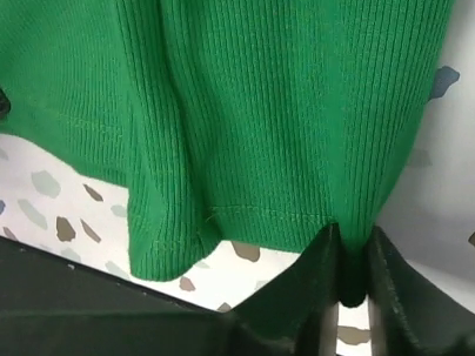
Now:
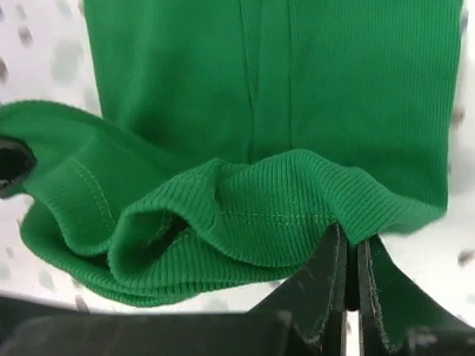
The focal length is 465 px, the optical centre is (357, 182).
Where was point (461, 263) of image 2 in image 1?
[474, 241]
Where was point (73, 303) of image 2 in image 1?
[2, 232]
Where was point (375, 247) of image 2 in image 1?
on the gripper
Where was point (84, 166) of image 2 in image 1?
out of view
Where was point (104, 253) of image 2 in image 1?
out of view
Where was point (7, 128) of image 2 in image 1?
out of view
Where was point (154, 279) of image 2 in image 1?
out of view
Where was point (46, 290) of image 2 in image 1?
out of view
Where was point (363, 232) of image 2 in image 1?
on the gripper
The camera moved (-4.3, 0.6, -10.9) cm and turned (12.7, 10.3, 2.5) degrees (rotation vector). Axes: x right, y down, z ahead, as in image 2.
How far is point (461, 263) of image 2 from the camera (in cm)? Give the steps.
In image 1: (474, 241)
Lens distortion: small
Without the rotation = (474, 241) rotated by (-12.7, -10.3, -2.5) degrees = (396, 344)
Parallax in y = 344 − 263 = 81 px
Pixels from centre = 344 − 182 = 162 px
Depth = (focal length × move down − pixels from centre × move ahead) ÷ parallax = (465 × 0.6 − 162 × (-10.9)) ÷ 81 = (279 − (-1765.8)) ÷ 81 = 2044.8 ÷ 81 = 25.2 cm
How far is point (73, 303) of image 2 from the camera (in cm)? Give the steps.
In image 1: (2, 232)
Lens distortion: too large to triangulate
Depth ≈ 31.0 cm
